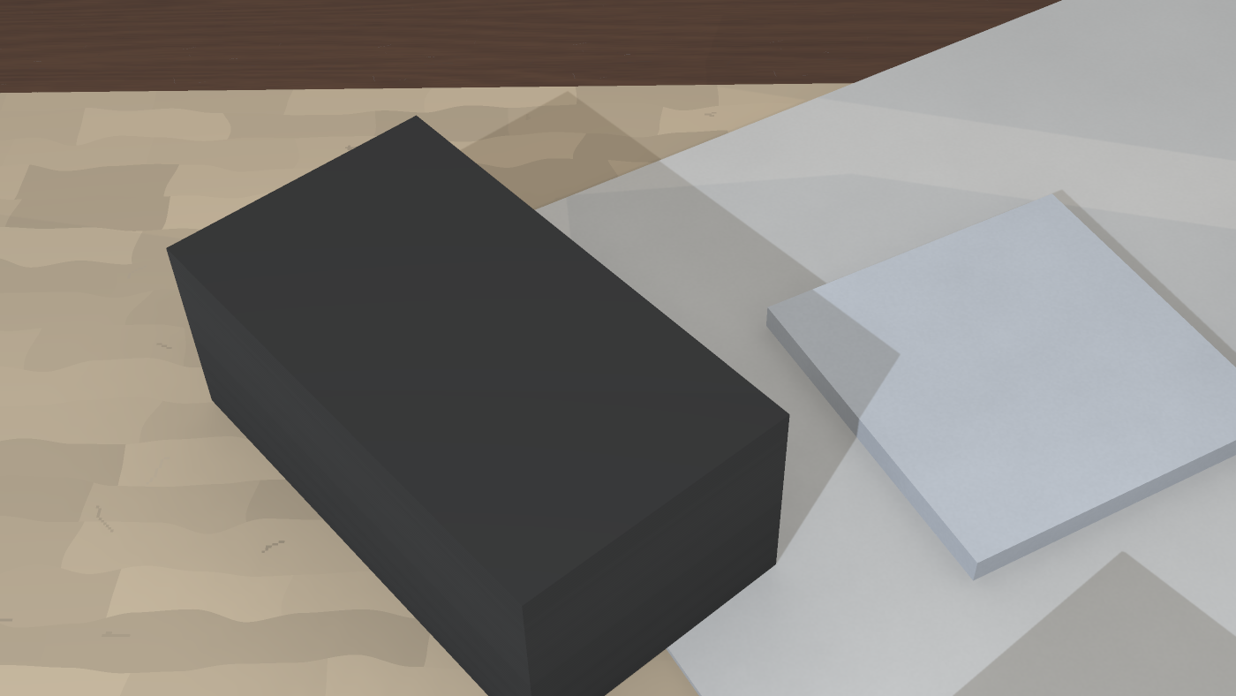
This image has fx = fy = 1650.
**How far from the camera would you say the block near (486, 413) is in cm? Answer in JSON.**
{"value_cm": 28.8}

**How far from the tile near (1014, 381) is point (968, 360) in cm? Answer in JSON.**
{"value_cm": 1.0}

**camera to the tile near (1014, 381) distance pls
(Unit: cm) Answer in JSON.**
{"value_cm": 34.3}

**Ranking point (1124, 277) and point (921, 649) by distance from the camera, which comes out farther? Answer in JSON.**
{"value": "point (1124, 277)"}

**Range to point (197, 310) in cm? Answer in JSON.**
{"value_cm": 32.3}

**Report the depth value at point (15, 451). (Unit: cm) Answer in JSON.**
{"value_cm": 34.3}

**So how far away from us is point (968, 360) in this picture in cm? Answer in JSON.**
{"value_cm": 34.7}

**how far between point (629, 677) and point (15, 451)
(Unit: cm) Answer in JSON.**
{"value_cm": 13.9}

